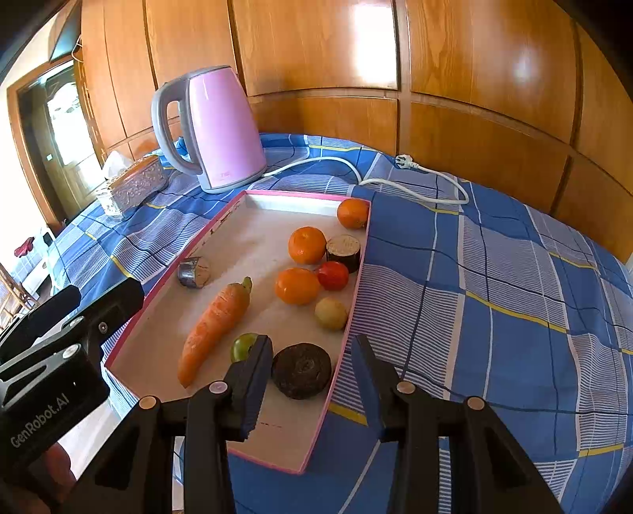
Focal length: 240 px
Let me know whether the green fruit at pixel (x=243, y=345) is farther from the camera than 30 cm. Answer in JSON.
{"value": false}
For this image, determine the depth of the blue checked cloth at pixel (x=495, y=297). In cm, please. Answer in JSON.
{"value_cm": 21.2}
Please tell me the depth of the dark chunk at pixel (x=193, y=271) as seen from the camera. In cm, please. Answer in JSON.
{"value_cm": 22.6}
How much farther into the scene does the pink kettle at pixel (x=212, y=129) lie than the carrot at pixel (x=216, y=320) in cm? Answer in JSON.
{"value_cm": 14.6}
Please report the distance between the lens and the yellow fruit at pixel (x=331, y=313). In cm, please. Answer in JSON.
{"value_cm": 19.3}
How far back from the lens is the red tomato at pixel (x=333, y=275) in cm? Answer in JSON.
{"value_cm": 22.1}
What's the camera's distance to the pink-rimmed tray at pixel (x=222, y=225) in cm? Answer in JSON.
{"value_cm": 30.2}
